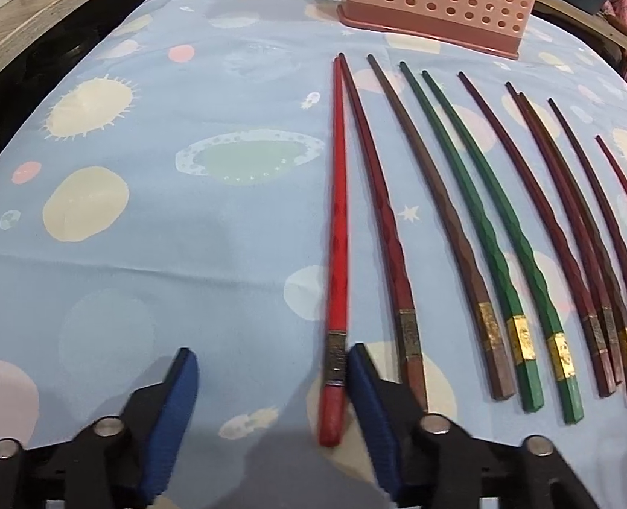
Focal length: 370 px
### From the camera, how far is the spot at (482, 272) in cm? No need to be exact. Spell it out.
Fifteen centimetres.

### Distance from camera to the spot at (151, 35): does it exceed 11 centimetres?
Yep.

### Say the depth of the spot at (273, 207). I need it in cm. No need to be exact. Spell it out.
Sixteen centimetres.

### Give the depth of the spot at (59, 224) relative to the camera. I need it in cm. No need to be exact. Spell it out.
Fifteen centimetres.

### Along the viewing direction, how far away is the spot at (107, 4) in cm? No need to be exact. Spell it out.
Thirty-three centimetres.

### How distant is the spot at (151, 35) from the spot at (273, 207) in cm? No need to be exact. Spell it out.
Twenty-three centimetres.

